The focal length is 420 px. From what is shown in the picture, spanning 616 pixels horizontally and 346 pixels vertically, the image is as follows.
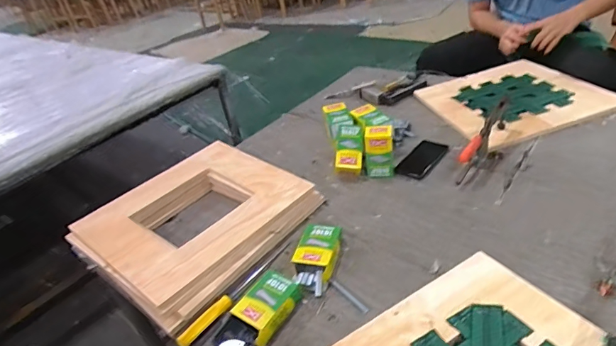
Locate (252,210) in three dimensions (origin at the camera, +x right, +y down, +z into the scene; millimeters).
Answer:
(-124, 84, 926)

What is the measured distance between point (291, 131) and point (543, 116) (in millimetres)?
710

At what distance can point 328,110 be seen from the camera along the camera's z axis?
1171mm

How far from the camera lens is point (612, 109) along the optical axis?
1118mm

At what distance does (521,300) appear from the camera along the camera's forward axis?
0.67 metres

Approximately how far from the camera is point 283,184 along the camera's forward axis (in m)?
0.98

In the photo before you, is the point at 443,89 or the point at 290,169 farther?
the point at 443,89

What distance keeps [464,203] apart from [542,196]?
0.519 feet

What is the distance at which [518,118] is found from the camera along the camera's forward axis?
1.13 metres

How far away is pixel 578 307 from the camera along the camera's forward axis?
25.91 inches

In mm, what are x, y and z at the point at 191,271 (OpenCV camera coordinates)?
(-222, 190, 799)

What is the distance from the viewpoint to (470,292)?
27.39 inches

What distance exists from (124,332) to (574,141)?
1525 mm

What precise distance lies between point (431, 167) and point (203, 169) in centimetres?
59.0

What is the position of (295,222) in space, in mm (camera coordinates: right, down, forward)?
(-28, 111, 925)

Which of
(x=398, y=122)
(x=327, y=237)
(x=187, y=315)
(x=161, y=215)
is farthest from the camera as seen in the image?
(x=398, y=122)

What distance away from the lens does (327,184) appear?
41.77 inches

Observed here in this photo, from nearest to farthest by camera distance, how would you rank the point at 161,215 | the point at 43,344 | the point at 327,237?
the point at 327,237, the point at 161,215, the point at 43,344

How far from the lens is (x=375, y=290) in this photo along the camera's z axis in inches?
29.90

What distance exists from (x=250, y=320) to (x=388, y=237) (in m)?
0.33

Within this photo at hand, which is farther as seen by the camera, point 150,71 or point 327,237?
point 150,71

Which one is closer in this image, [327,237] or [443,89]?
[327,237]

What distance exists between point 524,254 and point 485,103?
1.952ft
